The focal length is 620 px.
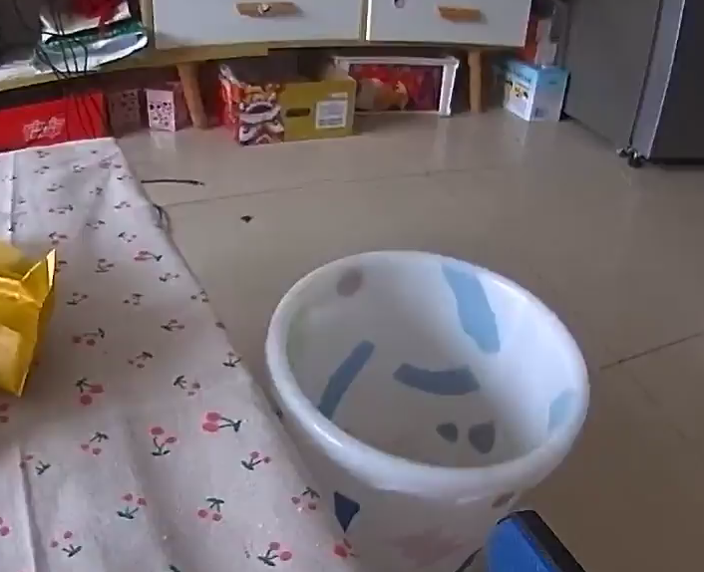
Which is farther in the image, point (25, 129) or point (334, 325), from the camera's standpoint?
point (25, 129)

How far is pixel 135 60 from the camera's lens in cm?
115.2

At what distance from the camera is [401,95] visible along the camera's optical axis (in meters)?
1.521

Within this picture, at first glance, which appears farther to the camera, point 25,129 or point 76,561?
point 25,129

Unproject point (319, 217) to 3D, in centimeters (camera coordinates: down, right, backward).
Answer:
(-11.9, -5.5, -107.3)

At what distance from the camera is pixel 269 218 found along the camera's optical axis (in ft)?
3.469

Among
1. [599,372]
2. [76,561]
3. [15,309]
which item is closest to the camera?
[76,561]

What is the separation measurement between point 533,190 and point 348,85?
0.464 m

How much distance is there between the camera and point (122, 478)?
0.237 m

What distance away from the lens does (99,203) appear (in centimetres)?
43.3

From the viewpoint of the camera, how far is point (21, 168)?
45.5cm

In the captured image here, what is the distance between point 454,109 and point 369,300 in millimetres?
1323

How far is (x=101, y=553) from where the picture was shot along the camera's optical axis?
20.6 centimetres

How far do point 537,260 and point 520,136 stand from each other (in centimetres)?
61.9

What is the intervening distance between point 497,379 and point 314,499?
0.218 metres

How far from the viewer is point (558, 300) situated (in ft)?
3.159

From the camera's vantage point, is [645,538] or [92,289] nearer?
[92,289]

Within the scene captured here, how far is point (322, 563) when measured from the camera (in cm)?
22.2

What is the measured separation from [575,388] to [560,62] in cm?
155.5

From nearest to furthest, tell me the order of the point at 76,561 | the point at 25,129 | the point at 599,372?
the point at 76,561 < the point at 599,372 < the point at 25,129

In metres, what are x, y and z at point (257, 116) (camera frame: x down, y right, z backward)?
(-0.366, -0.191, -1.273)

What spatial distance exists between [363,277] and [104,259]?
0.171 metres

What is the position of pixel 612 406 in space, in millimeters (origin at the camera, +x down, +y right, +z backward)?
(153, 362, -779)
